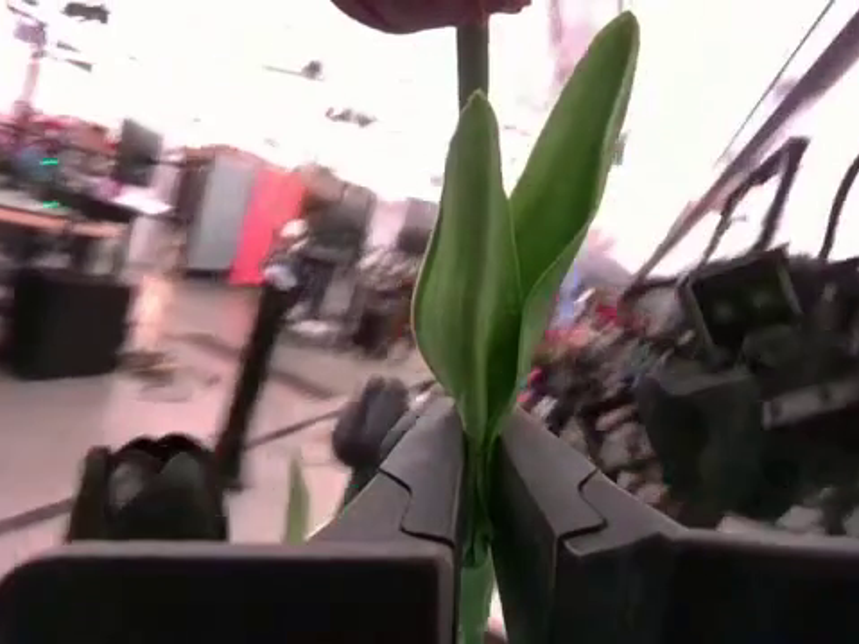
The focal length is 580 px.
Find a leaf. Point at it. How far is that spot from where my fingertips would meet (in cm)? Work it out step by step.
Where the fingertips would meet: pixel (473, 429), depth ≈ 11.0 cm
Leaf: pixel (556, 194), depth ≈ 9.8 cm
Forward = object depth - fingertip depth = 9.8 - 11.0 = -1.2 cm
Right of the fingertips ≈ 1.3 cm
Down from the fingertips ≈ -4.2 cm
Distance = √(forward² + right² + down²) = √((-1.2)² + 1.3² + (-4.2)²) = 4.6 cm
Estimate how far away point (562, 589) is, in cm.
6.1
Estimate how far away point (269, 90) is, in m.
4.710
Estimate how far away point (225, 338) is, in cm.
509.9
